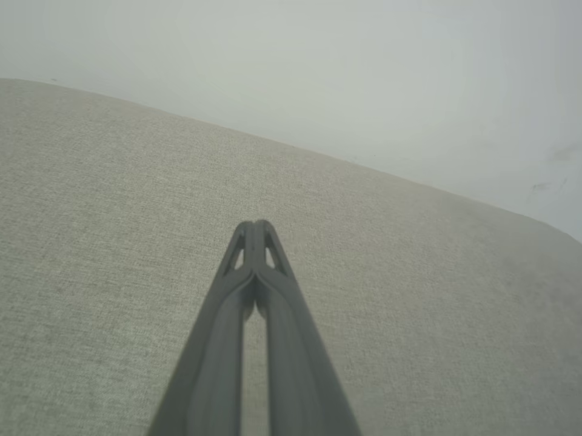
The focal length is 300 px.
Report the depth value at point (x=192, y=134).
38.5 centimetres
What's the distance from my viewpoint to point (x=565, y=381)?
26.8 centimetres
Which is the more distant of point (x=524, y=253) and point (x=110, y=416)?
point (x=524, y=253)
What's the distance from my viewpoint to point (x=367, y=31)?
52.2 centimetres
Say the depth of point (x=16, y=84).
35.6 centimetres
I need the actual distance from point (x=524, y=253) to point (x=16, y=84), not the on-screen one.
72.5 centimetres
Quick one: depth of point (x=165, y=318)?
18.3 centimetres
